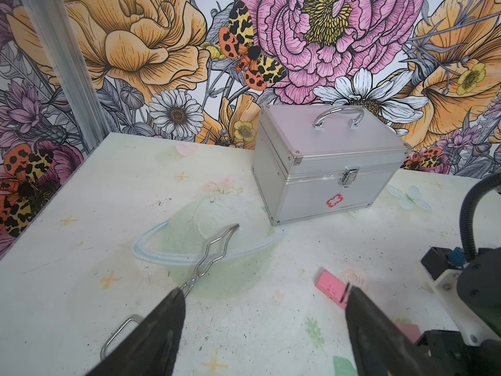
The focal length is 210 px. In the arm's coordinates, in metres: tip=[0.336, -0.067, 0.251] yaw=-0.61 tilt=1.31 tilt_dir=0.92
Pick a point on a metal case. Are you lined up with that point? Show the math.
Metal case: at (329, 157)
Where the gripper would land, going straight down: below the image
Error right in the image ≈ 0.115 m
Error up in the image ≈ 0.233 m
Image right, in the arm's axes = (cos(yaw), sin(yaw)) = (cos(-0.61), sin(-0.61)) = (0.820, -0.573)
Image up, in the arm's axes = (-sin(yaw), cos(yaw)) = (0.573, 0.820)
Move = error right × image right + error up × image up = 0.115 × (0.820, -0.573) + 0.233 × (0.573, 0.820) = (0.228, 0.125) m
Target = tip + move = (0.336, -0.067) + (0.228, 0.125) = (0.564, 0.058) m
Distance to move = √(0.228² + 0.125²) = 0.260 m
Lined up (within 0.02 m)? 0.260 ≥ 0.02, so no
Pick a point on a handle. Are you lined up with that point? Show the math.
Handle: at (346, 108)
Where the gripper would land, going straight down: below the image
Error right in the image ≈ 0.162 m
Error up in the image ≈ 0.343 m
Image right, in the arm's axes = (cos(yaw), sin(yaw)) = (cos(-0.61), sin(-0.61)) = (0.820, -0.573)
Image up, in the arm's axes = (-sin(yaw), cos(yaw)) = (0.573, 0.820)
Move = error right × image right + error up × image up = 0.162 × (0.820, -0.573) + 0.343 × (0.573, 0.820) = (0.329, 0.188) m
Target = tip + move = (0.336, -0.067) + (0.329, 0.188) = (0.665, 0.121) m
Distance to move = √(0.329² + 0.188²) = 0.379 m
Lined up (within 0.02 m)? 0.379 ≥ 0.02, so no
